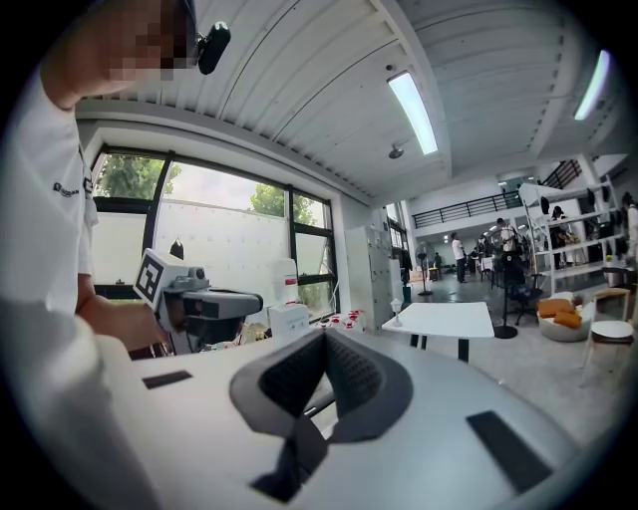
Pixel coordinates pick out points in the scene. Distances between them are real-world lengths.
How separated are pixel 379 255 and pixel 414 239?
349.6cm

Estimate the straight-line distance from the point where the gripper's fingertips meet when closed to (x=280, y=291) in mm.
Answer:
1410

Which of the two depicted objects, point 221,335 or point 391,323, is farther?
point 391,323

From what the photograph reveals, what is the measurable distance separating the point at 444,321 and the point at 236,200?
2457 millimetres

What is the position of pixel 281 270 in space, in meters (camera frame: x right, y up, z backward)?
(-0.423, -0.175, -1.435)

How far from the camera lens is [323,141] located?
180.2cm

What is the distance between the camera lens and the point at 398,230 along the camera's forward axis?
16.279ft

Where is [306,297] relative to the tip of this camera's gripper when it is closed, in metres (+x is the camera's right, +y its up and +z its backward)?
(-0.296, -0.695, -2.330)

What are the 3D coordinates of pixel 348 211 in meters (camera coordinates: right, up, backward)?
(0.469, 0.813, -2.887)

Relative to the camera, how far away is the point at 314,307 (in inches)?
99.38

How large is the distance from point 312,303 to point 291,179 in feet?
6.75

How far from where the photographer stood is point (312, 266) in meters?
2.58

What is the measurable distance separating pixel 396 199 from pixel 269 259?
2957 millimetres

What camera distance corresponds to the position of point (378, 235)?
2.65 meters

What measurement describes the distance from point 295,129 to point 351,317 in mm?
2609

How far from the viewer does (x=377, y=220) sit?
12.497 feet

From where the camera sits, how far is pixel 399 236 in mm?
4992

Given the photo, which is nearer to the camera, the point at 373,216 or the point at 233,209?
the point at 233,209

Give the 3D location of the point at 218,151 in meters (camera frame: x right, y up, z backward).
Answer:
(-1.254, 1.196, -1.359)

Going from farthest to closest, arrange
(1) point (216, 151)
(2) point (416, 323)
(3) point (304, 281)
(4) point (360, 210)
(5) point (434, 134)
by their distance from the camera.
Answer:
(4) point (360, 210) > (3) point (304, 281) > (1) point (216, 151) > (5) point (434, 134) > (2) point (416, 323)

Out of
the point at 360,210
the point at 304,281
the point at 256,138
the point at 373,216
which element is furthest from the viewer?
the point at 373,216

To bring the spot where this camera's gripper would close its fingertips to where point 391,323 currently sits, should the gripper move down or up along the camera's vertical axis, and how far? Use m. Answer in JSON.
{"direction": "down", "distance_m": 0.461}

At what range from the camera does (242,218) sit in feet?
5.79

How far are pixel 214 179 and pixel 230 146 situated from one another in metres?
0.46

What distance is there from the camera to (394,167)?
2394 millimetres

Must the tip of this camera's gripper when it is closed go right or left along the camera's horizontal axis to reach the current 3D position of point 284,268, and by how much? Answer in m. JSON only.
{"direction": "left", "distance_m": 0.390}
